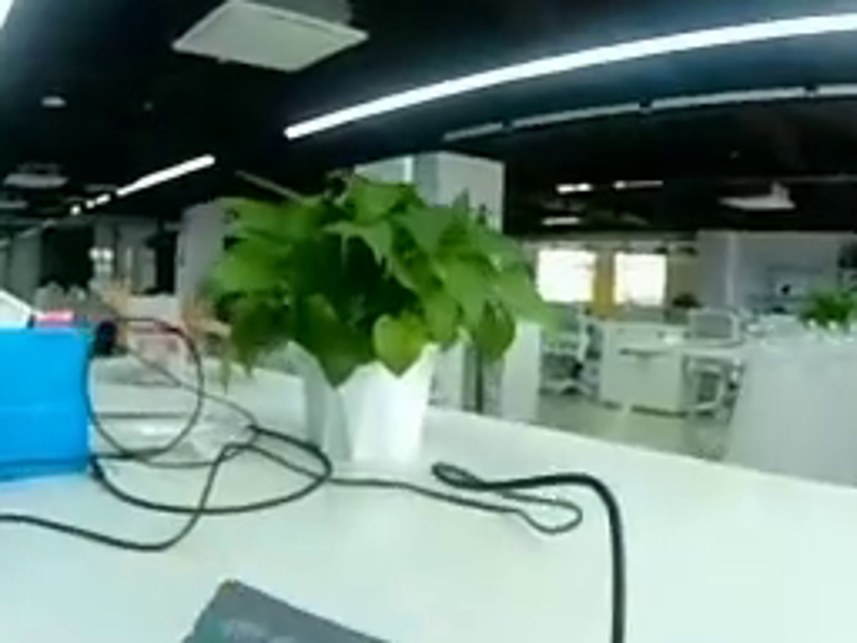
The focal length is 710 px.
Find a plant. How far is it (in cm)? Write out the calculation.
Location: (363, 272)
Endpoints: (213, 301), (521, 252)
Apparent size = √((521 - 213)² + (301 - 252)²) = 312 px
True size ≈ 32.4 cm
Depth = focal length × true size / apparent size = 710 × 32.4 / 312 = 73.7 cm
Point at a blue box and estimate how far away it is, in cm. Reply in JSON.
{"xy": [5, 393], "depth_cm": 58.3}
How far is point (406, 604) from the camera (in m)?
0.41
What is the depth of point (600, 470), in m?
0.75
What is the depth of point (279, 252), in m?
0.70
